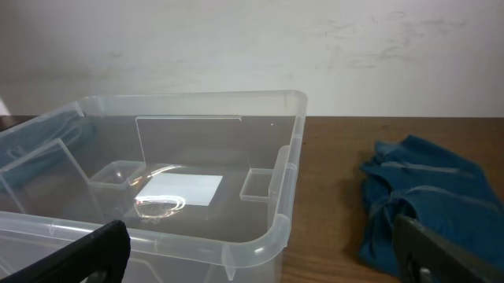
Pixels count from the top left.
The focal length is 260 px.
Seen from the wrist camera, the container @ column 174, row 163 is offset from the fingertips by 5.6 in to the left.
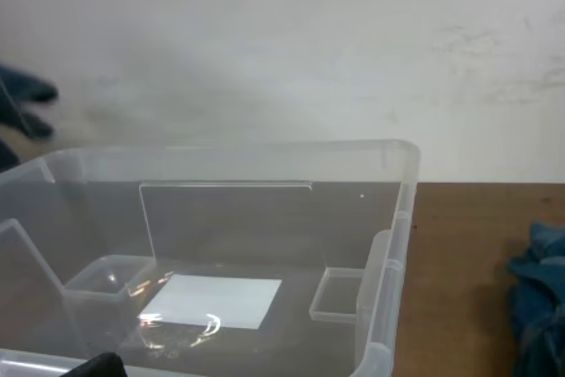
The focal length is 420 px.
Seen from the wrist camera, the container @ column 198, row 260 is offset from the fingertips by 5.8 in to the left.
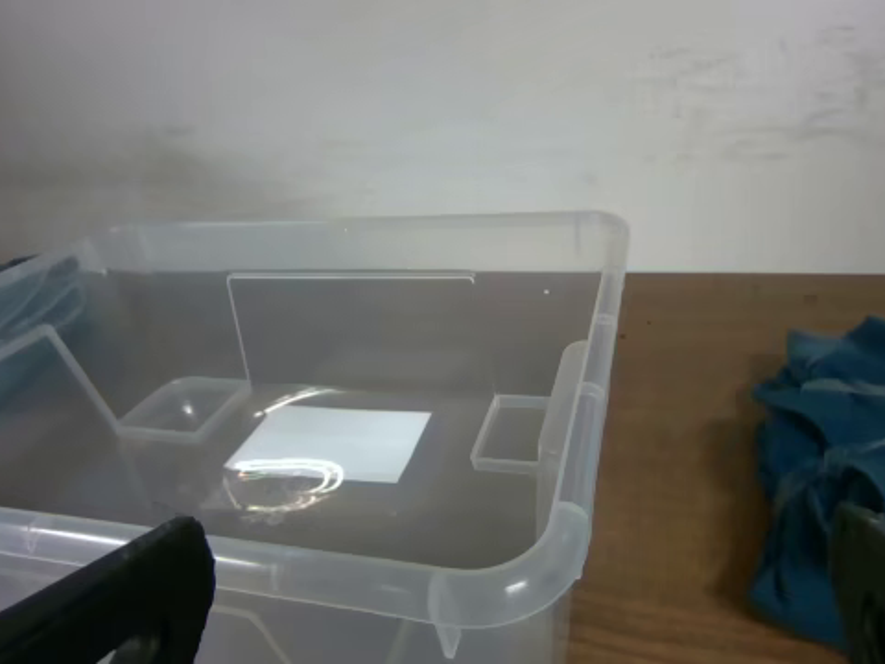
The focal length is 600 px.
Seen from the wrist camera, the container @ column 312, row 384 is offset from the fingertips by 5.8 in to the left.
